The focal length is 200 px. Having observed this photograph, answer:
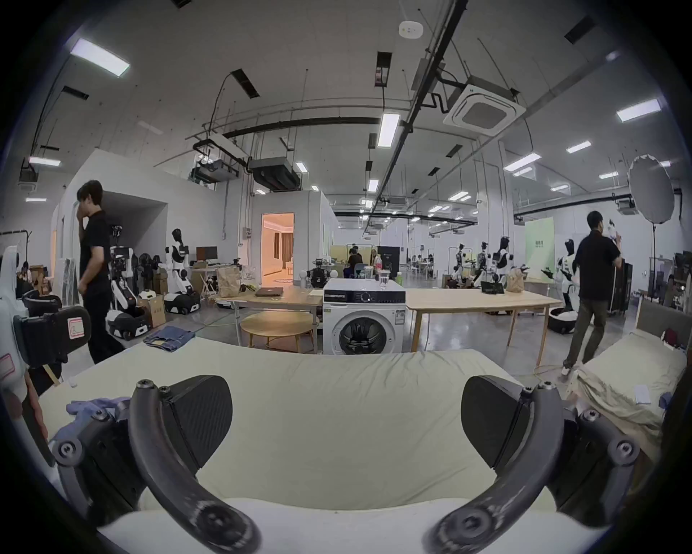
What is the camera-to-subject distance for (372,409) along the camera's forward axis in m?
0.60

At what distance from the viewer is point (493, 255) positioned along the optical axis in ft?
11.46

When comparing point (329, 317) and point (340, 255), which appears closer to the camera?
point (329, 317)

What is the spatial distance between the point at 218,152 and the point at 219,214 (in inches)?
75.16

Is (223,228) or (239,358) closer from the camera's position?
(239,358)

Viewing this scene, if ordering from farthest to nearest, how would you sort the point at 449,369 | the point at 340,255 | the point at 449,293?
the point at 340,255
the point at 449,293
the point at 449,369

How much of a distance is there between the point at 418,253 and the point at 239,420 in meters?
8.08

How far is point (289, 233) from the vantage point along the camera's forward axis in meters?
6.49

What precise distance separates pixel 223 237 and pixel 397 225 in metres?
6.27

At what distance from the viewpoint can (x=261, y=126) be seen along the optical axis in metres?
3.14

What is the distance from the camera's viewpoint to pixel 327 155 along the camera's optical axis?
279.16 inches

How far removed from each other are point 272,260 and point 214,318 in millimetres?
3948

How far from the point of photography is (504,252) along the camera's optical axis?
10.549 feet

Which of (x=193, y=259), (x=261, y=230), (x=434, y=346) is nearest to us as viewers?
(x=434, y=346)

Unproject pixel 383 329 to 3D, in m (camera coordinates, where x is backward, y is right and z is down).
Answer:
(-1.422, 0.269, 0.377)

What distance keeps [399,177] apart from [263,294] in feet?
26.81

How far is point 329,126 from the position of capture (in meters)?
5.24

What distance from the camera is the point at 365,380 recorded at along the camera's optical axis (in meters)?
0.78

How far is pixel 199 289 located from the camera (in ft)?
12.89

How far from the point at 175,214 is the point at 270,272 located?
12.007 feet

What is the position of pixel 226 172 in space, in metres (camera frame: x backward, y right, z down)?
(-4.582, -3.328, -2.890)

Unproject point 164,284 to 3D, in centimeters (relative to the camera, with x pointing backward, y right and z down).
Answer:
(-346.7, -412.7, 15.5)

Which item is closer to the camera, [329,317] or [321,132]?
[329,317]
